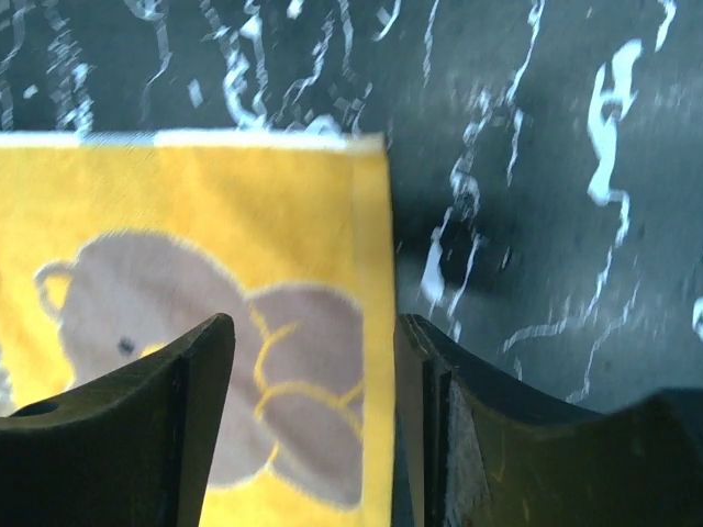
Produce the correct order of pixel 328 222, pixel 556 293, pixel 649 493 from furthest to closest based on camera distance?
pixel 328 222
pixel 556 293
pixel 649 493

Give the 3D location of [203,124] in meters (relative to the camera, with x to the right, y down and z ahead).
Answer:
(-0.068, -0.063, 0.216)

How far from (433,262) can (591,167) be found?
0.068 meters

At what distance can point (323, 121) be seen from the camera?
0.649 ft

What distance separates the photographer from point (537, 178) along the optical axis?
0.584 ft

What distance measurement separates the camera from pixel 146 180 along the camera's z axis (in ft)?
0.766

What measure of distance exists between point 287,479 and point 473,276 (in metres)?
0.155

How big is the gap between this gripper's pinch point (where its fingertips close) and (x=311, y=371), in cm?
9.3

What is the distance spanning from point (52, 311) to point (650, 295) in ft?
1.013

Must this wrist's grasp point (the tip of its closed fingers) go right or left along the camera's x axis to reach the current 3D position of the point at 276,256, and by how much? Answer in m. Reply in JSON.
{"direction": "left", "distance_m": 0.023}

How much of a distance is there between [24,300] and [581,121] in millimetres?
314

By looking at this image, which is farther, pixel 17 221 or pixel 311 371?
pixel 17 221

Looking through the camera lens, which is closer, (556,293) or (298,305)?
(556,293)

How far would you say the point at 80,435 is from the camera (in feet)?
0.202

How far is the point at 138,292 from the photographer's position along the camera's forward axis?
25.6 centimetres

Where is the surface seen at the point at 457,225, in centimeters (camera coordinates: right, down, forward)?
(4.2, -1.5, 19.2)

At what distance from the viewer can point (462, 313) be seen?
20.1 cm

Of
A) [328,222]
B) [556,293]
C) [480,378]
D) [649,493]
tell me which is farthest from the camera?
[328,222]

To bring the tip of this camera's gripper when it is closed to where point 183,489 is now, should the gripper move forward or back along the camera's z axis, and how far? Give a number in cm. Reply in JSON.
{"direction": "back", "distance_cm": 4.3}

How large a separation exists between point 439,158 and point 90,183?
0.596 feet

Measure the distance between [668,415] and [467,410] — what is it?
0.150ft

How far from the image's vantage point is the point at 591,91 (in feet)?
0.541

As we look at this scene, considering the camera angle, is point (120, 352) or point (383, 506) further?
point (120, 352)

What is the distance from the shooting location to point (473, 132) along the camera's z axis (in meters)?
0.181

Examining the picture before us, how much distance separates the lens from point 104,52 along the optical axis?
22.2 centimetres

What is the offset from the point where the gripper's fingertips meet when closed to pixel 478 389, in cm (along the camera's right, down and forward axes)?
(3.5, 0.4, -6.4)

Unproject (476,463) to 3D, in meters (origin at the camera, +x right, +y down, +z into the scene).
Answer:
(0.021, 0.033, 0.079)
